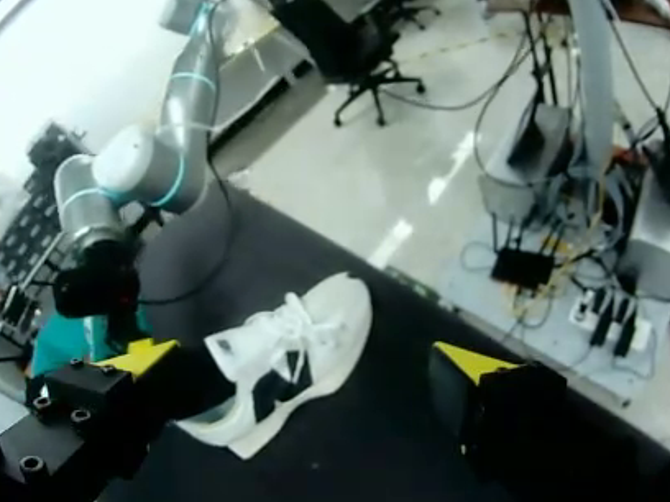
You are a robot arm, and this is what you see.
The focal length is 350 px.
What distance is the surface at (40, 59) from the camera at? No need to be exact. Answer: approx. 6 ft
Estimate how far from the lens the surface at (380, 128) is. No need to be exact. Answer: approx. 7 ft
How much distance lies between the surface at (380, 128) and the surface at (40, 59), point to point? No need to be exact. Answer: approx. 9 ft
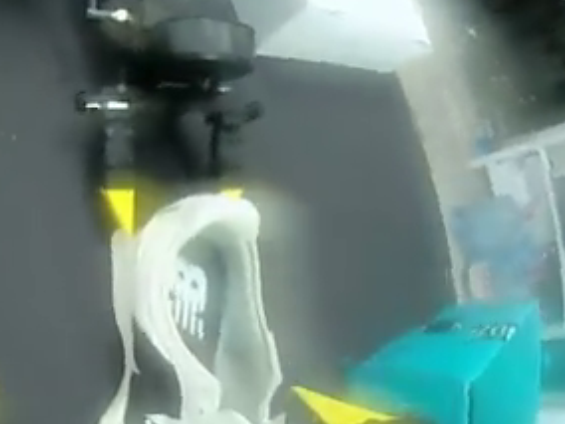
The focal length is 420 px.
What distance is the surface at (488, 158) from the camera at? No need to be exact. Answer: approx. 9 ft
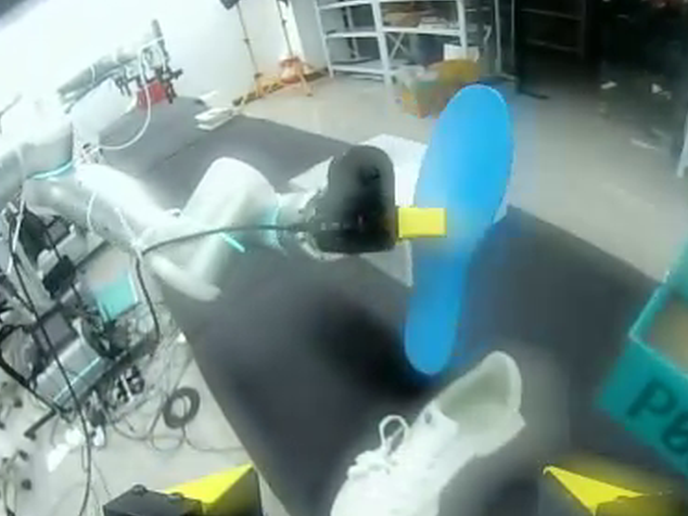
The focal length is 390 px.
What distance is the surface at (423, 290) from the camera at? No need to be exact. Answer: approx. 1 ft
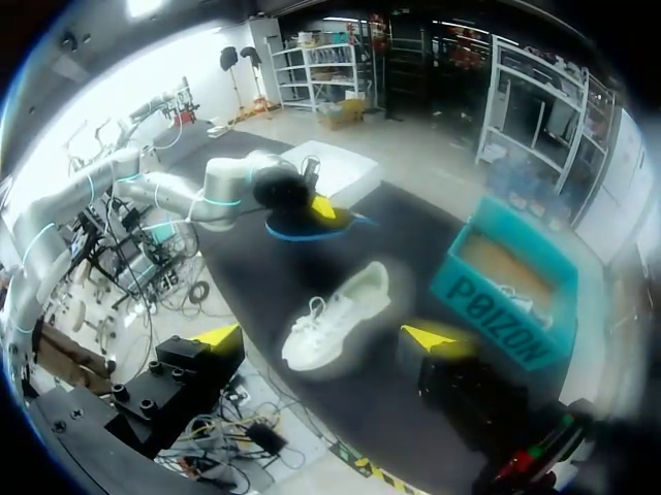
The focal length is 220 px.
What distance is the surface at (402, 419) from the camera at? No need to be exact. Answer: approx. 1 ft
